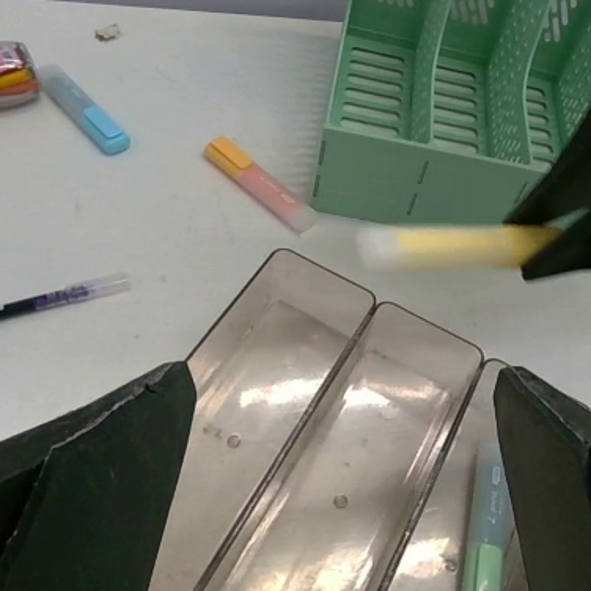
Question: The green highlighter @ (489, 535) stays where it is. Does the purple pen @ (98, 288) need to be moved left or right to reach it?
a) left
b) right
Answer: b)

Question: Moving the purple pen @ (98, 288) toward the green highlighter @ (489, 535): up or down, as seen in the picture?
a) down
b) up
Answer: a)

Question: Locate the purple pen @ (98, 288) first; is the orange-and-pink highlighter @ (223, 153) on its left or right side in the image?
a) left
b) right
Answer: b)

